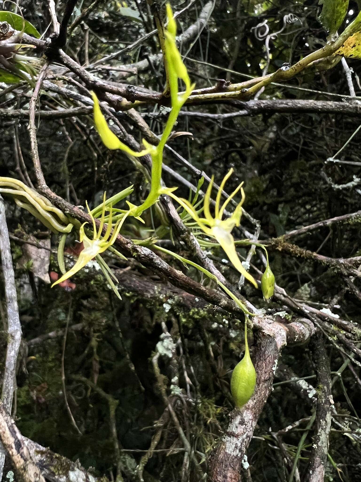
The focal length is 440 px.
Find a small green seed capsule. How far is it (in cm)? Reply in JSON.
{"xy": [243, 379], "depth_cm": 18.3}
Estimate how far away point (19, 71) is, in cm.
23.0
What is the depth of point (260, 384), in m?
0.195
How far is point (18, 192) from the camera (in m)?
0.189
